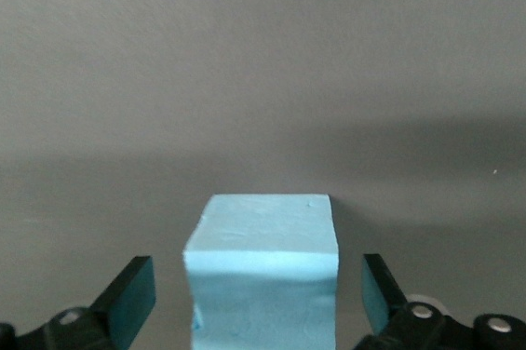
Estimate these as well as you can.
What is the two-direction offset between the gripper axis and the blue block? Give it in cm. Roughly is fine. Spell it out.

Right by zero centimetres, then up by two centimetres.

